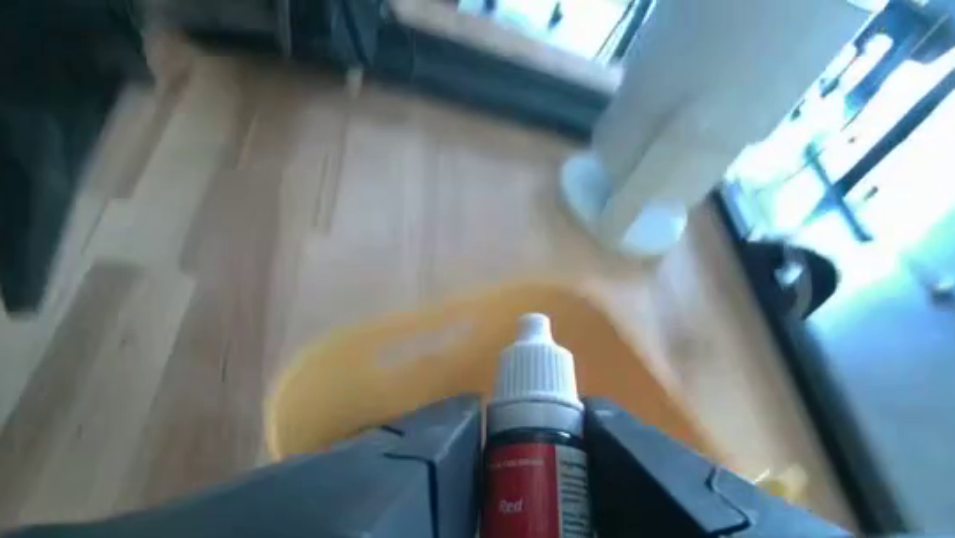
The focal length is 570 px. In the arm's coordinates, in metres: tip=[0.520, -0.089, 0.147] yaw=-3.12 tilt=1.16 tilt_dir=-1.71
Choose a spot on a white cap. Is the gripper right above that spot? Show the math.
White cap: at (533, 368)
Going straight down, the gripper lands at: (538, 417)
Gap right in the picture ~ -0.005 m
Gap up in the picture ~ 0.002 m
Picture right, in the arm's axes = (cos(yaw), sin(yaw)) = (cos(-3.12), sin(-3.12)) = (-1.000, -0.022)
Picture up, in the arm's axes = (-sin(yaw), cos(yaw)) = (0.022, -1.000)
Move = gap right * picture right + gap up * picture up = -0.005 * (-1.000, -0.022) + 0.002 * (0.022, -1.000) = (0.005, -0.002) m
New position = tip + move = (0.520, -0.089) + (0.005, -0.002) = (0.525, -0.091) m
Distance to move = sqrt(0.005**2 + (-0.002)**2) = 0.005 m
Lined up (within 0.02 m)? 0.005 < 0.02, so yes
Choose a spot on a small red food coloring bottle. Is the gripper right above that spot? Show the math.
Small red food coloring bottle: at (533, 505)
Going straight down, the gripper lands at: (538, 417)
Gap right in the picture ~ -0.004 m
Gap up in the picture ~ -0.022 m
Picture right, in the arm's axes = (cos(yaw), sin(yaw)) = (cos(-3.12), sin(-3.12)) = (-1.000, -0.022)
Picture up, in the arm's axes = (-sin(yaw), cos(yaw)) = (0.022, -1.000)
Move = gap right * picture right + gap up * picture up = -0.004 * (-1.000, -0.022) + (-0.022) * (0.022, -1.000) = (0.004, 0.022) m
New position = tip + move = (0.520, -0.089) + (0.004, 0.022) = (0.524, -0.067) m
Distance to move = sqrt(0.004**2 + 0.022**2) = 0.022 m
Lined up (within 0.02 m)? 0.022 >= 0.02, so no
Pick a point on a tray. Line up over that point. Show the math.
Tray: at (349, 383)
Going straight down, the gripper lands at: (538, 417)
Gap right in the picture ~ -0.031 m
Gap up in the picture ~ 0.063 m
Picture right, in the arm's axes = (cos(yaw), sin(yaw)) = (cos(-3.12), sin(-3.12)) = (-1.000, -0.022)
Picture up, in the arm's axes = (-sin(yaw), cos(yaw)) = (0.022, -1.000)
Move = gap right * picture right + gap up * picture up = -0.031 * (-1.000, -0.022) + 0.063 * (0.022, -1.000) = (0.032, -0.062) m
New position = tip + move = (0.520, -0.089) + (0.032, -0.062) = (0.552, -0.151) m
Distance to move = sqrt(0.032**2 + (-0.062)**2) = 0.070 m
Lined up to begin with (within 0.02 m)? 0.070 >= 0.02, so no
